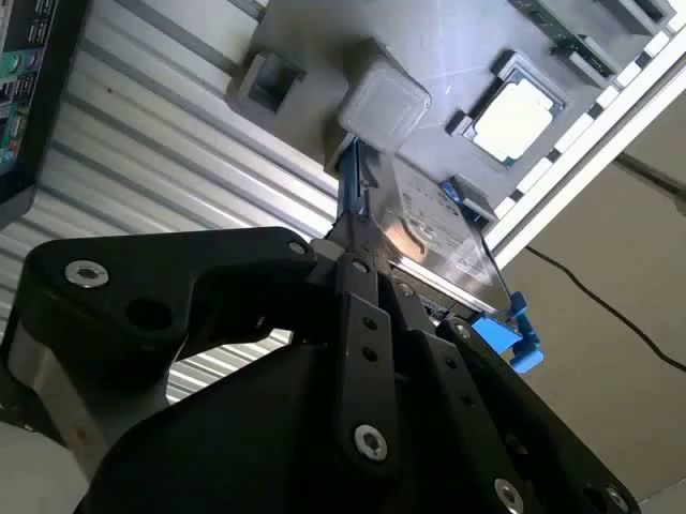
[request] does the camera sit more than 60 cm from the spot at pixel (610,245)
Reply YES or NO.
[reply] YES
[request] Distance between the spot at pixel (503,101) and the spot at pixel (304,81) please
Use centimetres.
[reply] 13.4 cm
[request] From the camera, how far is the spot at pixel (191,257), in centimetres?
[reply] 8.8 cm
